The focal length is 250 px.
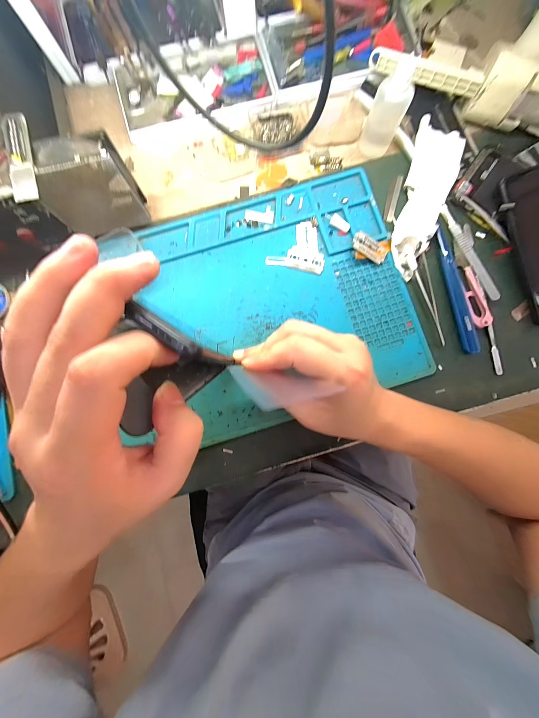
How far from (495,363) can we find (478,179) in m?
0.212

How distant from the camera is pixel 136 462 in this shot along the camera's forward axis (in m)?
0.132

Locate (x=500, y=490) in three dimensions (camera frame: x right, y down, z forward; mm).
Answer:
(209, 119, 228)

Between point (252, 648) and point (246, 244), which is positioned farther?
point (246, 244)

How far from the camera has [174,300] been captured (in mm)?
282

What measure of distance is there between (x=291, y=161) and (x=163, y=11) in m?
0.226

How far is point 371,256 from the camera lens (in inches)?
10.97

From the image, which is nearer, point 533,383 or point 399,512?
point 533,383

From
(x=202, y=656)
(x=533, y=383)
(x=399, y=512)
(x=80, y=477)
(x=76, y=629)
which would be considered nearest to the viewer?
(x=80, y=477)

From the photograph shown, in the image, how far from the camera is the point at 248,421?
0.882ft

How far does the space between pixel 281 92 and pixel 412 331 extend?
1.043 feet

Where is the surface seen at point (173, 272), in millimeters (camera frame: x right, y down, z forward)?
(-108, -98, 285)

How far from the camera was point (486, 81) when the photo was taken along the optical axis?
0.862ft

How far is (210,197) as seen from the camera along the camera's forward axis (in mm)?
298

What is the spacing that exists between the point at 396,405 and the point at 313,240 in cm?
19.7

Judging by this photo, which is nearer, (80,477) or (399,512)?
(80,477)

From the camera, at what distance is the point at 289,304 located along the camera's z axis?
0.923 feet

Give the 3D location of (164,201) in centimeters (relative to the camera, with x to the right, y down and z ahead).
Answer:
(-12.4, -18.6, 29.8)

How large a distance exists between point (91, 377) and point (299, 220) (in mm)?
273

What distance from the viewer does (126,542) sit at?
0.979 m

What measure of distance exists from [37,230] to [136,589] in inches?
49.73

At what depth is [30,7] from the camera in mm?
243

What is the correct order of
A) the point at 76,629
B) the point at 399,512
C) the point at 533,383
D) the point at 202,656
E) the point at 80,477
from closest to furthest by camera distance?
the point at 80,477 < the point at 202,656 < the point at 76,629 < the point at 533,383 < the point at 399,512
